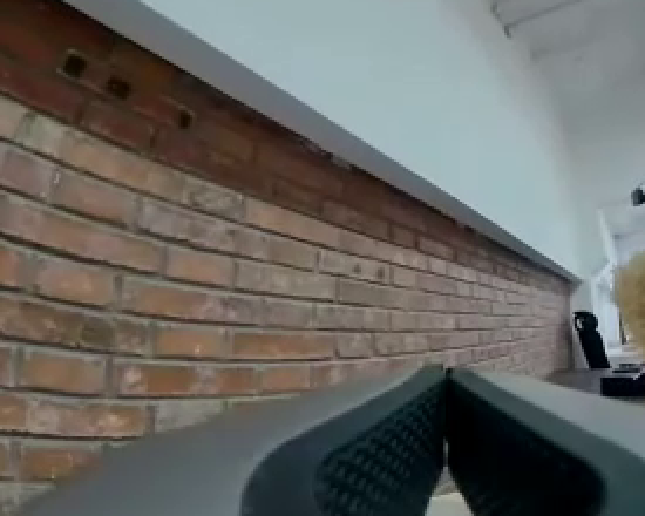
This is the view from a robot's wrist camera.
Q1. The point at column 615, row 94 is how far from the camera?
A) 235.9 cm
B) 113.4 cm
A1. A

Q2. depth of the point at column 254, row 223
A) 67.7 cm
B) 114.7 cm
A2. A

Q3. Taking 60 cm as the threshold, is the point at column 374, row 261 beyond it from the camera?
A) Yes
B) No
A3. A

Q4. Find the distance between the point at column 435, row 327 and the camera.
A) 70.4 cm
B) 104.8 cm
A4. B

Q5. Length of the straight line joining the point at column 374, row 261 and the point at column 223, row 167?
A) 43.0 cm
B) 26.6 cm
C) 69.4 cm
D) 16.5 cm
A5. A

Q6. Is the point at column 181, row 43 further away from the camera than the point at column 223, row 167?
A) No
B) Yes
A6. A

